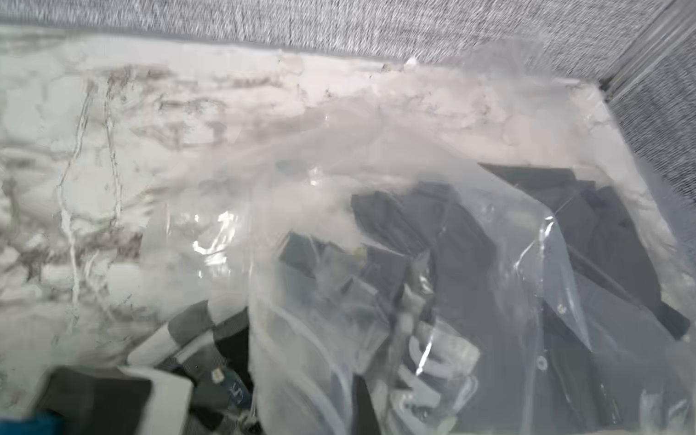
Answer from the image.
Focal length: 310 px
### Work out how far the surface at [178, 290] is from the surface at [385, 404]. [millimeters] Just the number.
224

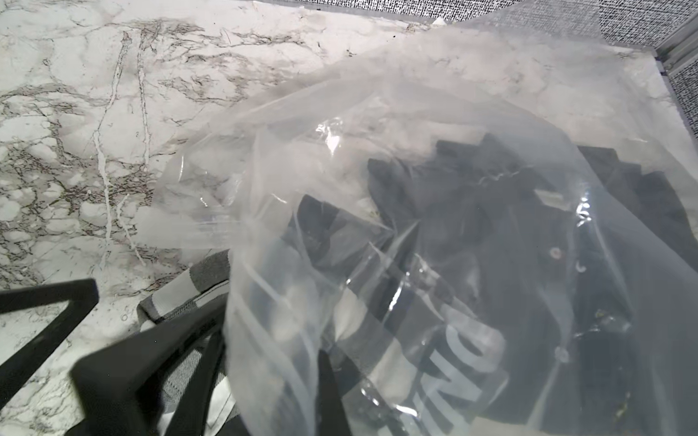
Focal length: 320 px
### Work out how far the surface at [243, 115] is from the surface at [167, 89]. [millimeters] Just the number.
108

